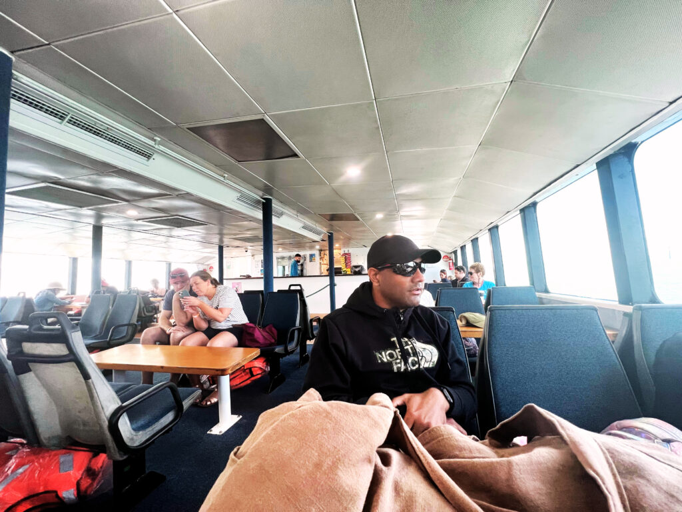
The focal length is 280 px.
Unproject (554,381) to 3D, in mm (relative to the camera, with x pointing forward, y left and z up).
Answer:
(1184, -914, -538)

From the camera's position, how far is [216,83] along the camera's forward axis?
210 centimetres

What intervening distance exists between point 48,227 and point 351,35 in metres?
7.82

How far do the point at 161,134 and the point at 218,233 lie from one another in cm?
494

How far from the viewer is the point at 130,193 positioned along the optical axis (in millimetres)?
3973

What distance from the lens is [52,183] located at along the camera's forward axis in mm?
3512

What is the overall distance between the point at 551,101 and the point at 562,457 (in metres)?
2.55

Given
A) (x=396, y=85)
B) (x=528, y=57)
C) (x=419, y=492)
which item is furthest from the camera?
(x=396, y=85)

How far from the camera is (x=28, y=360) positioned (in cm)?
136

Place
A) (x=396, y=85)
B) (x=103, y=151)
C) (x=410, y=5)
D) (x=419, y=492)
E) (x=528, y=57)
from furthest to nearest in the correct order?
(x=103, y=151), (x=396, y=85), (x=528, y=57), (x=410, y=5), (x=419, y=492)

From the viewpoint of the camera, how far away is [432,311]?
144 cm

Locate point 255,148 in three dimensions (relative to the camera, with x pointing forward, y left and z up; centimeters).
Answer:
(321, 99, 125)

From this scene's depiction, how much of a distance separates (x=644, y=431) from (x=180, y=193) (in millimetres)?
4723

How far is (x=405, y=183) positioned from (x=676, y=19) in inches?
120

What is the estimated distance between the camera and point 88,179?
3428mm

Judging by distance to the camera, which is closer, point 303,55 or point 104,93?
point 303,55

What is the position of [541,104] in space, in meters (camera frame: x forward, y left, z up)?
(2.18, -1.58, 1.19)

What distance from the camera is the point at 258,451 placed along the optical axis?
43 centimetres

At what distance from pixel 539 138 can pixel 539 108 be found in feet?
1.70

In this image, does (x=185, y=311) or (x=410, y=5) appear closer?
(x=410, y=5)

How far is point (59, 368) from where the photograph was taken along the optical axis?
53.9 inches

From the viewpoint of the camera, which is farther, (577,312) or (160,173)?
(160,173)

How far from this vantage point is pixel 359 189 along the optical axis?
4.68 m
